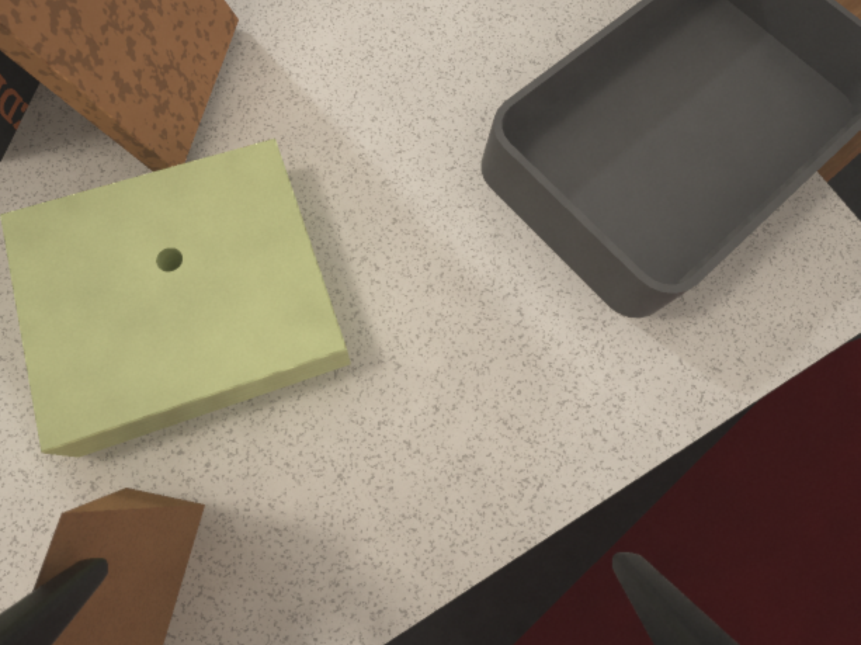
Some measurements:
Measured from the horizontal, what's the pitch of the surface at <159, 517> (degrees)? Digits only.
90
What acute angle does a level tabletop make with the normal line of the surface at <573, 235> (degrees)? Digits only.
0
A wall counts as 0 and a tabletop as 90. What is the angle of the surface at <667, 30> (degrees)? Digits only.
90
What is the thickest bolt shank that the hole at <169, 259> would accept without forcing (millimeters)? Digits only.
8
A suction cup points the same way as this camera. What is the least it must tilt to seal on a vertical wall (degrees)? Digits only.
73
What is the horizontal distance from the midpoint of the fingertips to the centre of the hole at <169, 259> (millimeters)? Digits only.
103
